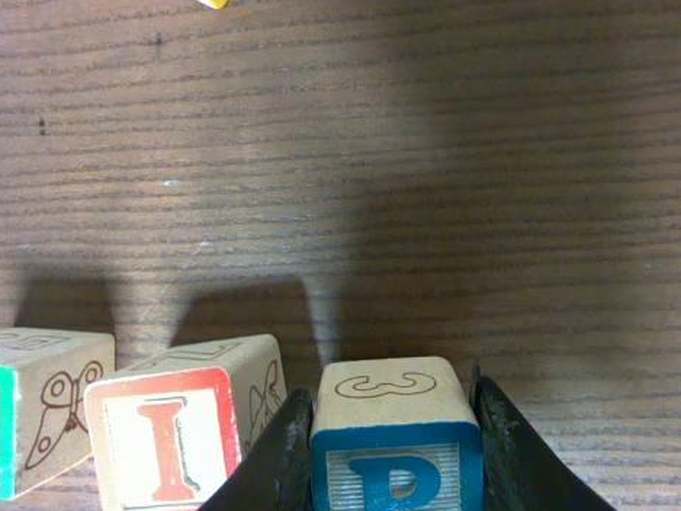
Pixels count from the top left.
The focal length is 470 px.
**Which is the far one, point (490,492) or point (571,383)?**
point (571,383)

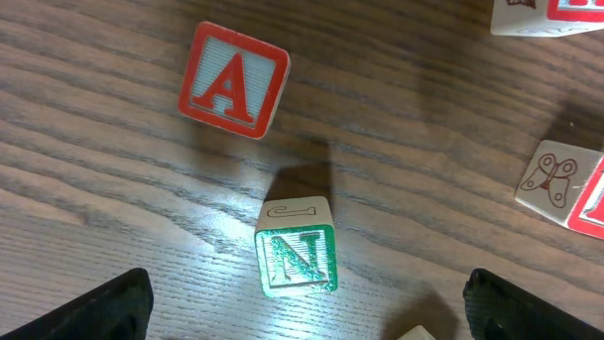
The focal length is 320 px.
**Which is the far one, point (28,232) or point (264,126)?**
point (28,232)

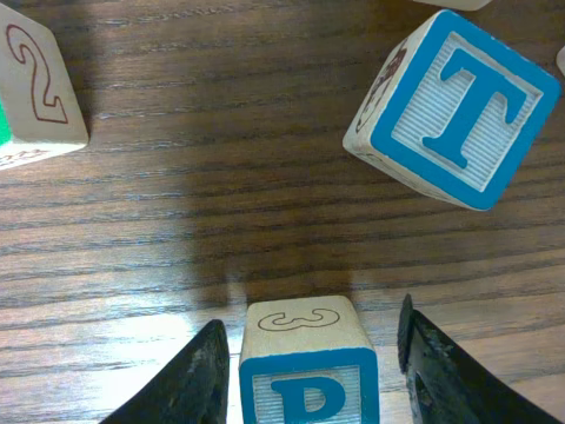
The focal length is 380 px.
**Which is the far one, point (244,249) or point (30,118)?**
point (244,249)

